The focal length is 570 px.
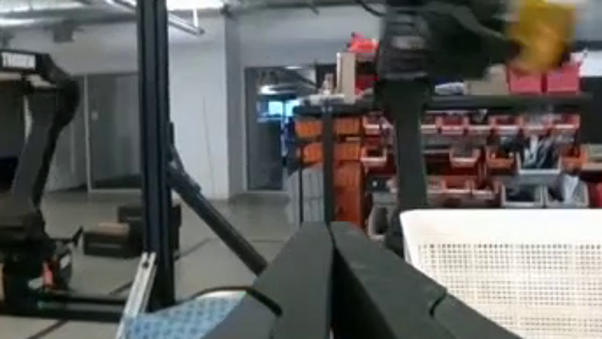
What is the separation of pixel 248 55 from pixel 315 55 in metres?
0.57

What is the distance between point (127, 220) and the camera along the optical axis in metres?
4.74

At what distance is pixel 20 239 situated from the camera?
86.3 centimetres

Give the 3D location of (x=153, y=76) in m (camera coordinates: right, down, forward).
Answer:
(-0.209, -0.132, 0.788)

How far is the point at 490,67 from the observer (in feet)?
1.52

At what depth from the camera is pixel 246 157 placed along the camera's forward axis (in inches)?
190.14

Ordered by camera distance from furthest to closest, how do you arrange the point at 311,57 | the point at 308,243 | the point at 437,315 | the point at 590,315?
the point at 311,57 > the point at 590,315 > the point at 308,243 > the point at 437,315

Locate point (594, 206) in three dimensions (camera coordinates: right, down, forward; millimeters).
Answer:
(1119, 139, 2236)

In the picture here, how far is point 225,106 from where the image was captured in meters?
4.81

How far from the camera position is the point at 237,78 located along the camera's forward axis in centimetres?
482.5

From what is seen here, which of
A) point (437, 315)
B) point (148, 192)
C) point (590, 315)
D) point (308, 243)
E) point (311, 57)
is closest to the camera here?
point (437, 315)

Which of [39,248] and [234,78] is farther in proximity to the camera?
[234,78]

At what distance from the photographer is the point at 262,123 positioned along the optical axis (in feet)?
15.80

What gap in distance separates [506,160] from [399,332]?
235.6 centimetres

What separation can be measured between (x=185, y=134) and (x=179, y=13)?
105.2cm

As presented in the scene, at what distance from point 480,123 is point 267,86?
2.75m

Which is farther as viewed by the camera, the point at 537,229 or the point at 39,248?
the point at 39,248

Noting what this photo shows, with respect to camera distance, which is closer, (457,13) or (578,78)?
(457,13)

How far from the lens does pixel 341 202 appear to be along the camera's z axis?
274.6cm

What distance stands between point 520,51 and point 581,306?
0.20m

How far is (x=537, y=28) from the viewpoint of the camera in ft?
1.55

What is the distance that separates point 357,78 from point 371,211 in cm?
81.7

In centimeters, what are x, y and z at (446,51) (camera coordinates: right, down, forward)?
(11.9, -9.7, 47.1)
